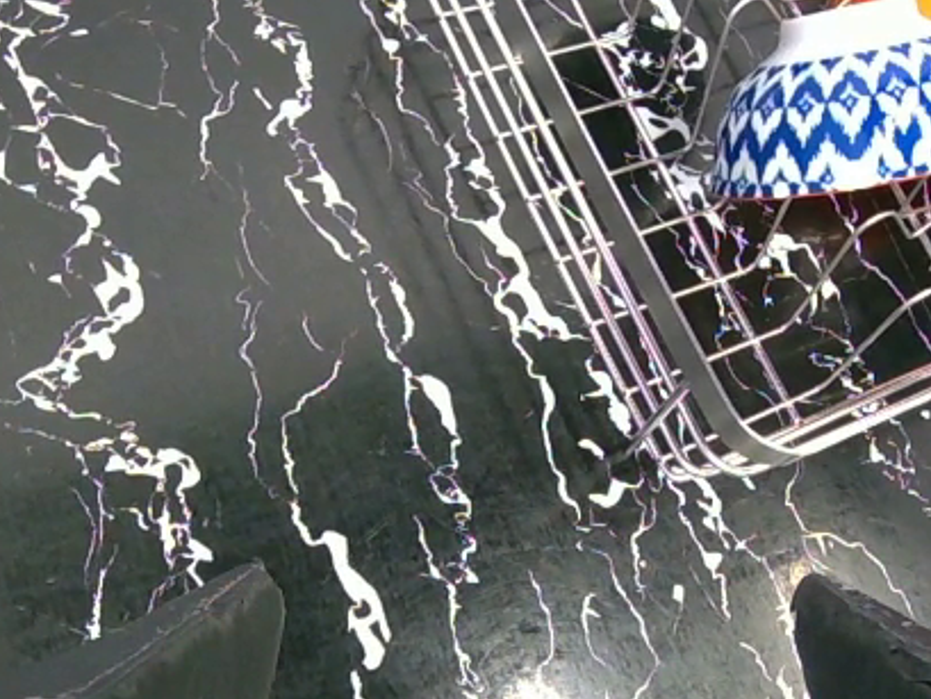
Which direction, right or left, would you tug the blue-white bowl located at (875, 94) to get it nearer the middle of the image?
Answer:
left
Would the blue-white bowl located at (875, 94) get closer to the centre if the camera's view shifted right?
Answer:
yes
